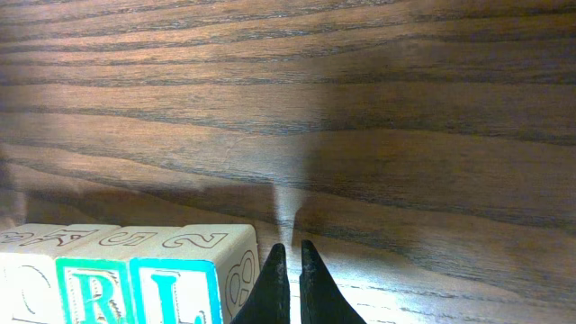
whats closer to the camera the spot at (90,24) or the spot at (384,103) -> the spot at (384,103)
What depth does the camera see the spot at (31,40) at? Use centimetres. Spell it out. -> thirteen centimetres
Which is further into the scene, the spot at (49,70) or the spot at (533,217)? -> the spot at (49,70)
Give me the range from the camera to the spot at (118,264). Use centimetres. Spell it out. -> nine centimetres
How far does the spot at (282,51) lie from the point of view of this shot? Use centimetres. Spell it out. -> ten centimetres
